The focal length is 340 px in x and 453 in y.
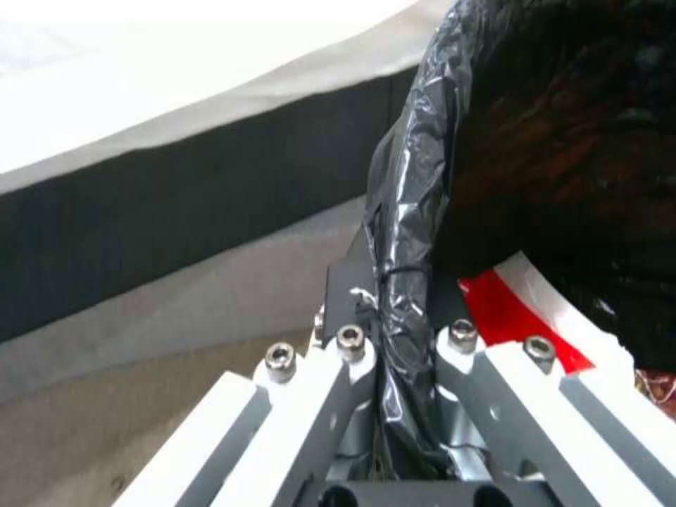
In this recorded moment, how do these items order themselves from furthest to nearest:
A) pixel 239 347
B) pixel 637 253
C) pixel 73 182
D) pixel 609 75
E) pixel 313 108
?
pixel 239 347 > pixel 313 108 > pixel 73 182 > pixel 637 253 > pixel 609 75

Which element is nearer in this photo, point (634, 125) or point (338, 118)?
point (634, 125)

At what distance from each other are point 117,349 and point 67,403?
0.09 meters

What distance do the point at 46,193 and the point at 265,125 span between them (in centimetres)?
19.2

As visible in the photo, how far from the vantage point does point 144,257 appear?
363 mm

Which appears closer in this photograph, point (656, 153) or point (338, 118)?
point (656, 153)

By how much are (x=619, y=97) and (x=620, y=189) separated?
0.05m

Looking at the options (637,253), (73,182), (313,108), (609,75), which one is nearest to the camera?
(609,75)

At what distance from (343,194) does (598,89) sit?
293 millimetres

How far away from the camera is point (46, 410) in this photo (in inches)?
17.51

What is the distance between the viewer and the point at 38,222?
0.29 m

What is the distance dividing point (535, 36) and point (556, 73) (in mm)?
31

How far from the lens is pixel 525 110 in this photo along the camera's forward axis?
172mm

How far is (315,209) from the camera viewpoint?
1.406ft

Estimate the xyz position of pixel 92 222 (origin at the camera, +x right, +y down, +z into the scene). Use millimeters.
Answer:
(-230, -24, 318)

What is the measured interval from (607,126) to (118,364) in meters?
0.56

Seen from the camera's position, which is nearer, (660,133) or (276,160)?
(660,133)

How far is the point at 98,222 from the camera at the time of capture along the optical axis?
319 millimetres

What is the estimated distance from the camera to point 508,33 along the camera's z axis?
130mm

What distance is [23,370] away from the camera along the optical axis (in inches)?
16.97

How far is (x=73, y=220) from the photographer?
30.8cm

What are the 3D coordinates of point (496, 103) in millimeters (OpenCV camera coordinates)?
(74, -53, 157)

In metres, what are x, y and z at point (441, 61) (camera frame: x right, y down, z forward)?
(0.036, -0.051, 0.119)
